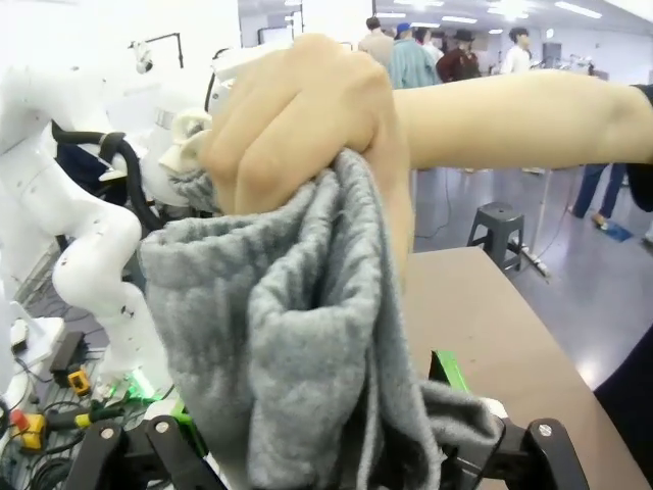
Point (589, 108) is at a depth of 22.9 centimeters.
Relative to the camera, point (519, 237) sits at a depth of 227.7 centimeters.
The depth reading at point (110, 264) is 58.6 centimeters.
